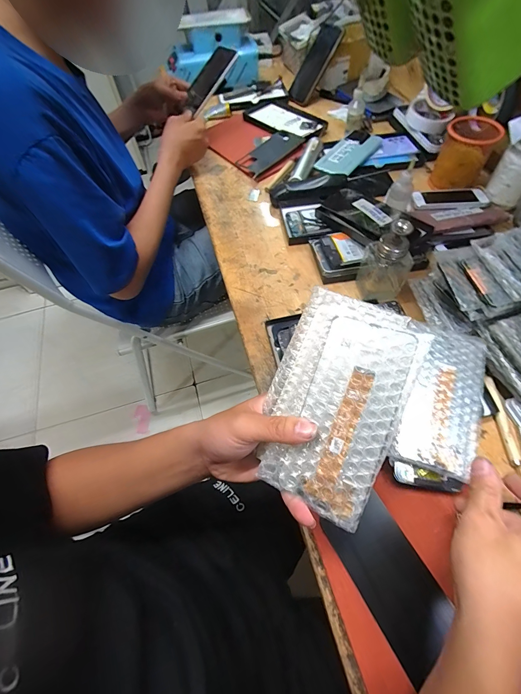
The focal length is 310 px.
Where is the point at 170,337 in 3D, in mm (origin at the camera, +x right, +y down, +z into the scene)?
(-233, -24, 809)

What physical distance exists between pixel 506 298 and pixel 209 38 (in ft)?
2.76

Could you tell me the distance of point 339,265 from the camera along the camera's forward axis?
0.49m

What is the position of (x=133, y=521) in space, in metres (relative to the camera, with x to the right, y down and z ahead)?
(-0.196, 0.270, 0.486)

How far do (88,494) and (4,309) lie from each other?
1.32 metres

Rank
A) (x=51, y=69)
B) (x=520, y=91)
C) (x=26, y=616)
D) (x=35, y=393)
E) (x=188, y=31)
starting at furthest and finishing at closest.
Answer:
(x=35, y=393)
(x=188, y=31)
(x=520, y=91)
(x=51, y=69)
(x=26, y=616)

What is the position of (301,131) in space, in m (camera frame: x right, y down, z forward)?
(0.092, -0.485, 0.708)

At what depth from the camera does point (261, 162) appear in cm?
64.2

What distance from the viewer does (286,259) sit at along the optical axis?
1.758ft

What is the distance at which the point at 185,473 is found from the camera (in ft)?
1.06

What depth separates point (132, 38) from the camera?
1.944 ft

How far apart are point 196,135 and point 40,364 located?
103.4 centimetres

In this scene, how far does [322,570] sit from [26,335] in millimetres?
1367

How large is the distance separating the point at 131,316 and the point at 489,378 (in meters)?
0.68

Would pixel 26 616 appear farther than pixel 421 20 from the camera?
No

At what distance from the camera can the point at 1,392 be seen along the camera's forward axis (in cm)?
113.7

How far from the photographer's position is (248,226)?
0.58m

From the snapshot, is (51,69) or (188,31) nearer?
(51,69)

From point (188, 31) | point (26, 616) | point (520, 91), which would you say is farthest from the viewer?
point (188, 31)

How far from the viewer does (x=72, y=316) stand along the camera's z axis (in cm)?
125.7

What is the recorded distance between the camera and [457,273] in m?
0.38

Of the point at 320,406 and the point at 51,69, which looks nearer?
the point at 320,406

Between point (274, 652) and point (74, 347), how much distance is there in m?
1.19
